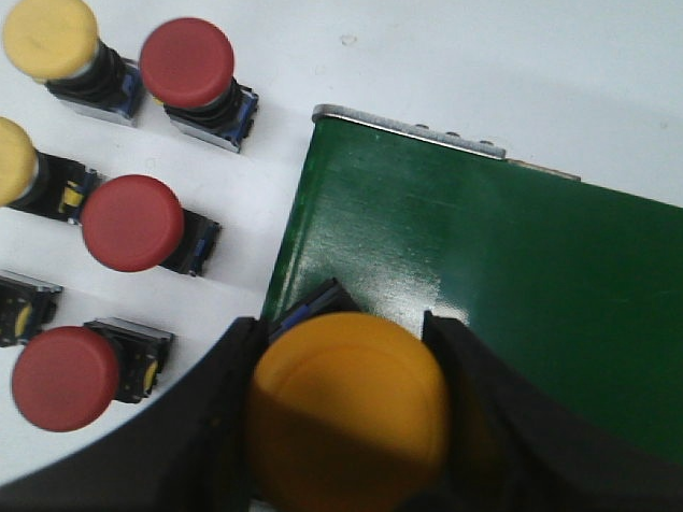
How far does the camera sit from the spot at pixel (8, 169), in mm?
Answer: 203
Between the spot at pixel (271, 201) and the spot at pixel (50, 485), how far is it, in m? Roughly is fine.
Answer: 0.22
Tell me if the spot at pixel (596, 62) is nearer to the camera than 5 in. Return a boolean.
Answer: False
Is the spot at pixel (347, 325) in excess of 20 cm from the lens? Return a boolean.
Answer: False
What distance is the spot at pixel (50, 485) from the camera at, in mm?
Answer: 62
